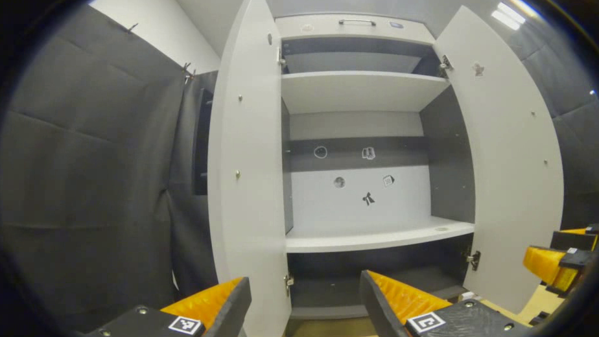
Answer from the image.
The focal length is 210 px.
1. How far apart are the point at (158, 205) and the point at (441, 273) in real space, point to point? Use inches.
49.4
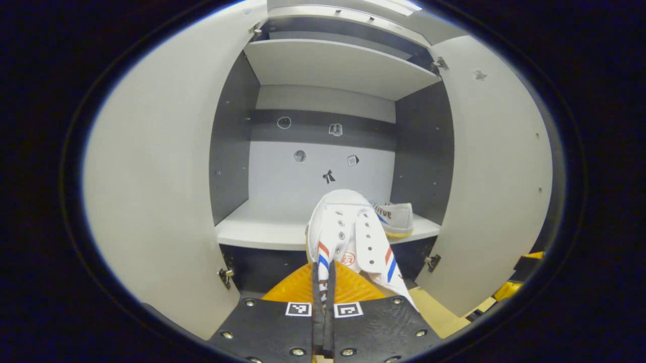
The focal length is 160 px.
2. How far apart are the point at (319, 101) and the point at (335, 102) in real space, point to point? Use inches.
1.6
